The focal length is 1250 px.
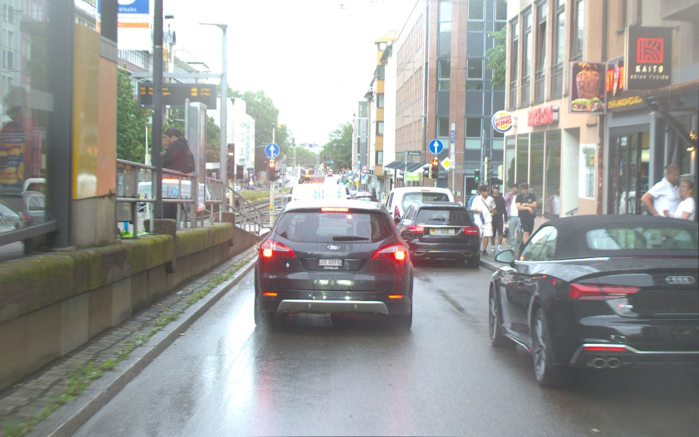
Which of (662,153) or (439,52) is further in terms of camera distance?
(439,52)

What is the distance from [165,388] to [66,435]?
7.58ft

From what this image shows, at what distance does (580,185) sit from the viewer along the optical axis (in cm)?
2923

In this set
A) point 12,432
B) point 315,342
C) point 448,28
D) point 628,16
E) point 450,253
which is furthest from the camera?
point 448,28

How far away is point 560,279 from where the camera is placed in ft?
30.9

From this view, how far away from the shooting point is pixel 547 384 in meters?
9.85

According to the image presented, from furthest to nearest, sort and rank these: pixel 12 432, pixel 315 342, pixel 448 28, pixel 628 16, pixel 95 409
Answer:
pixel 448 28 → pixel 628 16 → pixel 315 342 → pixel 95 409 → pixel 12 432

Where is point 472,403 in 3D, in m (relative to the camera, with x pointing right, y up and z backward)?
(0.94, -1.42, -9.39)

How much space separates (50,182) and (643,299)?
5.23m

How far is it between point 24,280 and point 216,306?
8011 mm

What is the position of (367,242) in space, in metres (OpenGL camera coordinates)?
(0.21, -0.30, -13.19)

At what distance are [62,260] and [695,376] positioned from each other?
5.05 meters

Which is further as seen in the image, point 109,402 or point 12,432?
point 109,402

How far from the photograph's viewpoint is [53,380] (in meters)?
9.39

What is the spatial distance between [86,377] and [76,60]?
307 centimetres

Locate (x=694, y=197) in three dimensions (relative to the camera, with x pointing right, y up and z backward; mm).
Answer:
(4681, 225, -16813)

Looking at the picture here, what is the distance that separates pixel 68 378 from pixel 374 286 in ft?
14.6

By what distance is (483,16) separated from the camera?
75.7 m

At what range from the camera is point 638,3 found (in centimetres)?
2318

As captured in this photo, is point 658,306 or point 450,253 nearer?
point 658,306

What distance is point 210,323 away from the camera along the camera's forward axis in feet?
48.5

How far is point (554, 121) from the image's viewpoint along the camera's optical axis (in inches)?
1222

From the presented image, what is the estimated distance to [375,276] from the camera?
13.2m
